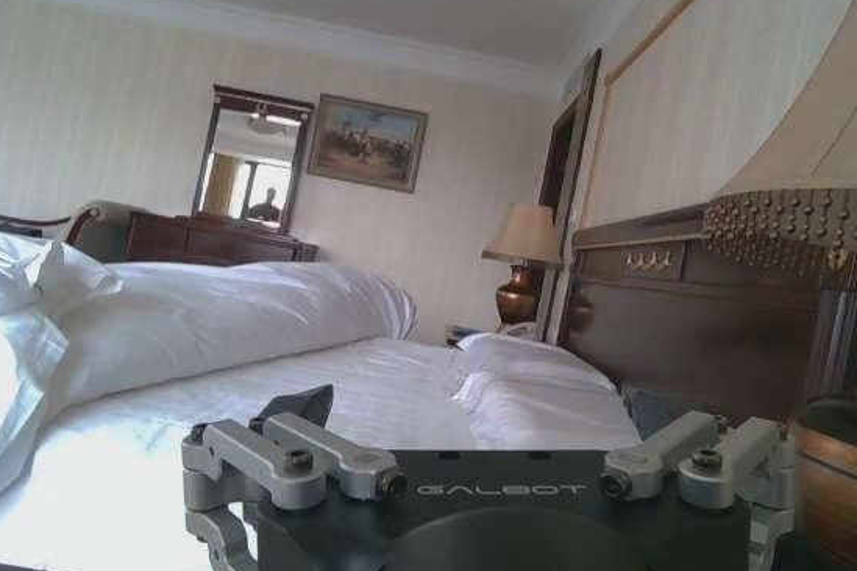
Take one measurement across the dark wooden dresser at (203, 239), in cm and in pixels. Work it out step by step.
True size ≈ 116.8 cm
Edge pixels: (129, 236), (307, 244)
Size in the image = √((307 - 129)² + (244 - 236)²) = 178 px
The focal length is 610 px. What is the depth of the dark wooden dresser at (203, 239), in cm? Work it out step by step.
Depth = focal length · true size / size in the image = 610 · 116.8 / 178 = 400.3 cm
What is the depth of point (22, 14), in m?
4.48
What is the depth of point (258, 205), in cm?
448.1
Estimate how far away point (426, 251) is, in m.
4.54
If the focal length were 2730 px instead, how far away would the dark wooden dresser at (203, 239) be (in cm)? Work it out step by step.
Depth = focal length · true size / size in the image = 2730 · 116.8 / 178 = 1791.4 cm
